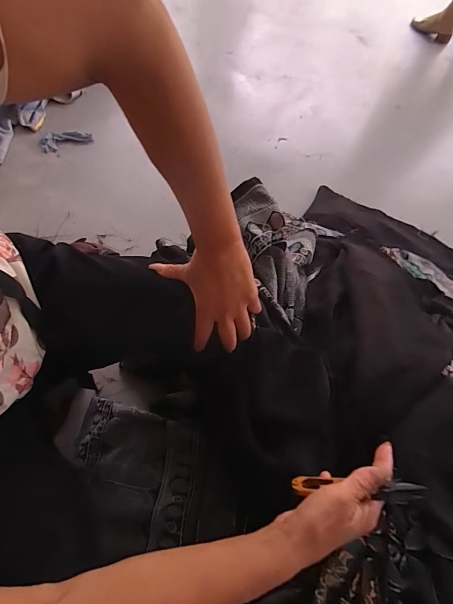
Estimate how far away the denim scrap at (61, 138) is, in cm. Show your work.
Endpoints: (38, 143), (93, 139)
Real size ≈ 19.1 cm
Apparent size = sqrt((93 - 38)^2 + (143 - 139)^2) = 55 px
Focal length ≈ 340 px
Distance from the camera = focal length * real size / apparent size = 340 * 19.1 / 55 = 118.1 cm
